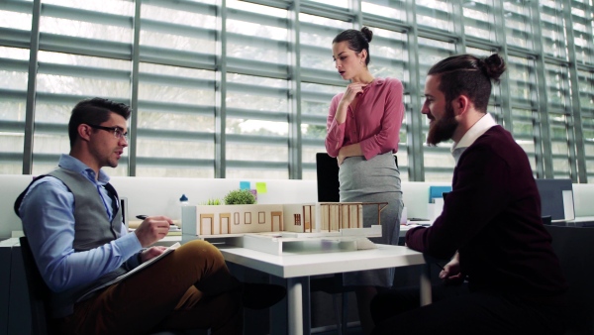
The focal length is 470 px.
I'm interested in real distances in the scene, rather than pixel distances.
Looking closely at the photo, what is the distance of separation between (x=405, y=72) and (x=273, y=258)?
169 inches

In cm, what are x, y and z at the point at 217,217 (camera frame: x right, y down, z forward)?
(-27, 17, 157)

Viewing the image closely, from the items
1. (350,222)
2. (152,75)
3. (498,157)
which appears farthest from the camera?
(152,75)

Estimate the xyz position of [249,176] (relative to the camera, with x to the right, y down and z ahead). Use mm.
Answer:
(-425, 85, 4215)

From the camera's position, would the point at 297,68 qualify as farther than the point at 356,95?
Yes

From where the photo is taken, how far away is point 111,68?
376cm

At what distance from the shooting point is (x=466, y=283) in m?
1.68

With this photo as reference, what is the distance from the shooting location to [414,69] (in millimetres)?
5062

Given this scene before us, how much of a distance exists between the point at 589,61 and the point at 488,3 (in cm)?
208

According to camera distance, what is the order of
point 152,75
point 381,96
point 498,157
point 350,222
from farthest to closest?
point 152,75
point 381,96
point 350,222
point 498,157

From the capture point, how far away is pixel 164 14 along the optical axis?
13.2ft

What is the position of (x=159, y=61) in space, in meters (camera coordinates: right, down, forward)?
(-1.14, -0.88, 3.88)

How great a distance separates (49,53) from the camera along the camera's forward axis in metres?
3.54

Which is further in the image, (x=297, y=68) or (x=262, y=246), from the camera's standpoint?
(x=297, y=68)

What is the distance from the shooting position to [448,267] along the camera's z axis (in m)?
1.52

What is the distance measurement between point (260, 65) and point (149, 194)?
1759mm

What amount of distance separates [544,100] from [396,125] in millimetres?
4919

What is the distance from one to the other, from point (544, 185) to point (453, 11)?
246 cm

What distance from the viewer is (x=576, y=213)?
5328mm

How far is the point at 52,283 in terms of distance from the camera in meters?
1.20

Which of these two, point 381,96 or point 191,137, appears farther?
point 191,137

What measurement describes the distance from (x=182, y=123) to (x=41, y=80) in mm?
1102

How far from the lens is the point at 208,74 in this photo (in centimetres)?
413
